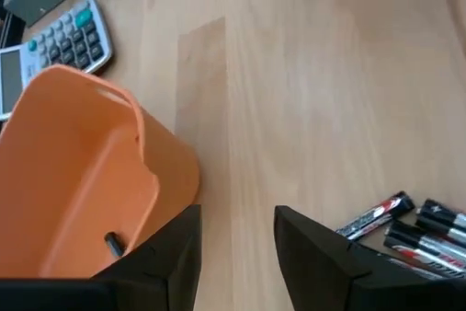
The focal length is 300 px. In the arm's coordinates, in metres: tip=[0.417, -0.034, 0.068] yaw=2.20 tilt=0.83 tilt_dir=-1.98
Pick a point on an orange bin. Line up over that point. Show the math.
Orange bin: at (88, 176)
Spot straight below the gripper: (301, 239)
Error right in the picture ≈ -0.192 m
Error up in the picture ≈ 0.066 m
Picture right, in the arm's axes = (cos(yaw), sin(yaw)) = (cos(2.20), sin(2.20)) = (-0.589, 0.808)
Picture up, in the arm's axes = (-sin(yaw), cos(yaw)) = (-0.808, -0.589)
Move = error right × picture right + error up × picture up = -0.192 × (-0.589, 0.808) + 0.066 × (-0.808, -0.589) = (0.060, -0.194) m
Goal = tip + move = (0.417, -0.034) + (0.060, -0.194) = (0.477, -0.228) m
Length of the move = √(0.060² + (-0.194)²) = 0.203 m
Already lined up (within 0.02 m)? 0.203 ≥ 0.02, so no
